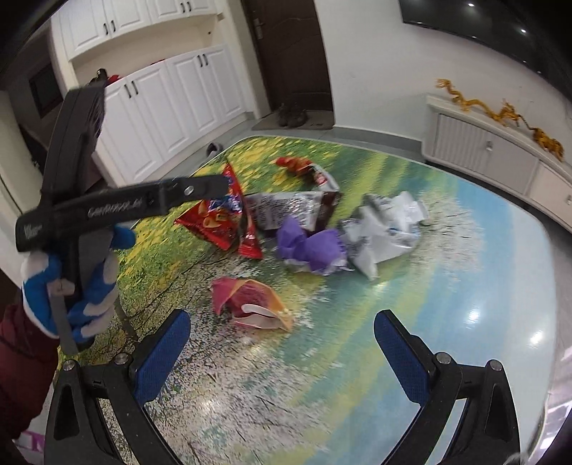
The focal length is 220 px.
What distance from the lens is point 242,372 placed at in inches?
5.59

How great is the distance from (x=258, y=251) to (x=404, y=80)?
1287 millimetres

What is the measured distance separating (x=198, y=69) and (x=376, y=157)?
1.968 m

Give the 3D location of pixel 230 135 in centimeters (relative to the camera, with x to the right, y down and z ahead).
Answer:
(-48.8, -107.1, 182.7)

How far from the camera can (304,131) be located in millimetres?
1518

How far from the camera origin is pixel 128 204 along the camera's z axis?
0.325ft

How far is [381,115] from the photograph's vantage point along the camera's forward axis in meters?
1.054

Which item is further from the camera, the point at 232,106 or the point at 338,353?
the point at 232,106

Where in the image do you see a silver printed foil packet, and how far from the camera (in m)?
(286,211), 0.196 m

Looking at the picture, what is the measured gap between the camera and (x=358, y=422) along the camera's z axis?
104 millimetres

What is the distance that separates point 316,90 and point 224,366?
2.175 m

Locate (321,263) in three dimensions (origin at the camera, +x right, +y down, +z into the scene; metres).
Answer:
(0.028, 0.009, 0.155)

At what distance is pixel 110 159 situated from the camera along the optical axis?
43.50 inches

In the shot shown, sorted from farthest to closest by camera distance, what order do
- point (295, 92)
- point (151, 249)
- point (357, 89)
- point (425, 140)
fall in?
1. point (295, 92)
2. point (357, 89)
3. point (425, 140)
4. point (151, 249)

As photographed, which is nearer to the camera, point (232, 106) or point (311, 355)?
point (311, 355)

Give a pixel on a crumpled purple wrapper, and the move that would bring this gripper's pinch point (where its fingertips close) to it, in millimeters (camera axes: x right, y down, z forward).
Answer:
[311, 247], offset (20, -38, 32)

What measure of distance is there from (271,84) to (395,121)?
145.0cm

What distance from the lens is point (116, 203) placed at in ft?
0.309

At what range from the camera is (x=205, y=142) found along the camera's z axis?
175.8 centimetres
